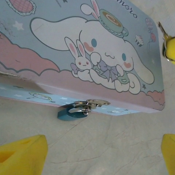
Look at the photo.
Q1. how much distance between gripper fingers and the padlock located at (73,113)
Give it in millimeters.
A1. 56mm away.

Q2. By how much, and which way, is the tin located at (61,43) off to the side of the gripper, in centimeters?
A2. Approximately 3.0cm to the left.

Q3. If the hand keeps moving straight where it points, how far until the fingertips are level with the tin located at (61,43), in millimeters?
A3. About 36mm, forward only.

